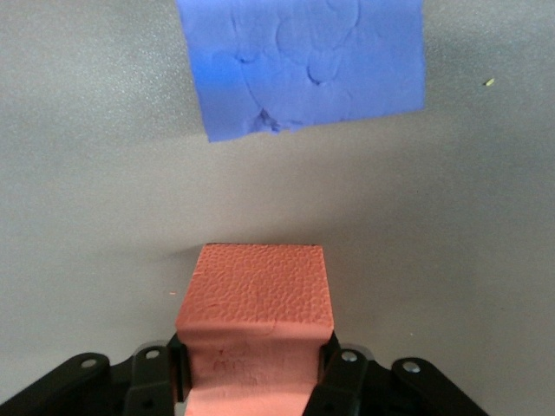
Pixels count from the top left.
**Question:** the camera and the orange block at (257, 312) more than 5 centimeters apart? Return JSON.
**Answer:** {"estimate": true}

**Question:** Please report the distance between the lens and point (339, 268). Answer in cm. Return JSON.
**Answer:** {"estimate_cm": 17.7}

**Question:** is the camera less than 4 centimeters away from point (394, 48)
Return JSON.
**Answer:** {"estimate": false}

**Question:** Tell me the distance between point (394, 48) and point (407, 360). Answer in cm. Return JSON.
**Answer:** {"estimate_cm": 9.6}

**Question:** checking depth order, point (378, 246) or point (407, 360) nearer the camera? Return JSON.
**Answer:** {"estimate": "point (407, 360)"}

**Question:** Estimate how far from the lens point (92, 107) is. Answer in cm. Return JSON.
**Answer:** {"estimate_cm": 14.6}

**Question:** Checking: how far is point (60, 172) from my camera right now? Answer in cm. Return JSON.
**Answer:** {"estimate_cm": 15.6}

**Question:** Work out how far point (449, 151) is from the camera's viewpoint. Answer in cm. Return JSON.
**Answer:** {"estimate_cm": 15.3}

